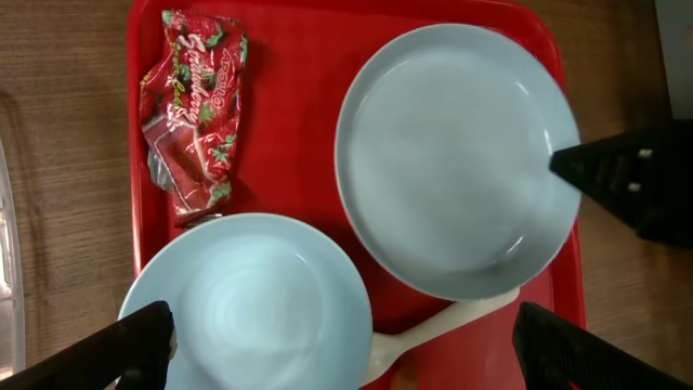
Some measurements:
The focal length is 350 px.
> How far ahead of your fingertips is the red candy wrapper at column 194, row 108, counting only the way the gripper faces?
13.1 cm
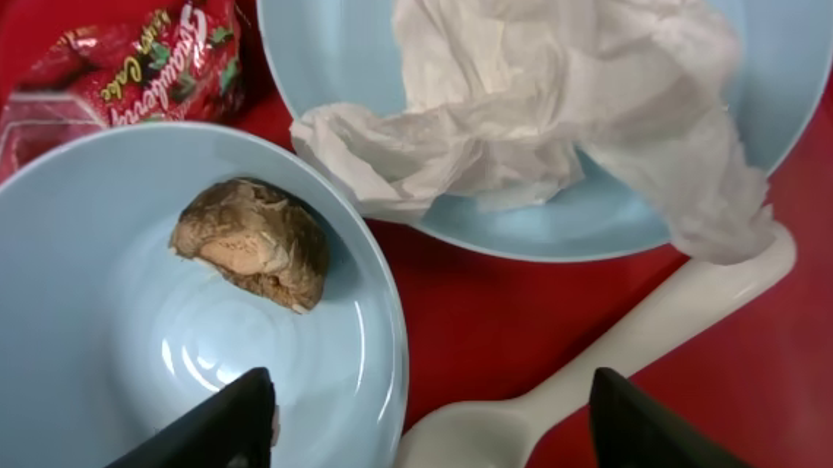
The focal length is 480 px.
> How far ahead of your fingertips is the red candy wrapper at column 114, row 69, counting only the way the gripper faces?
9.3 cm
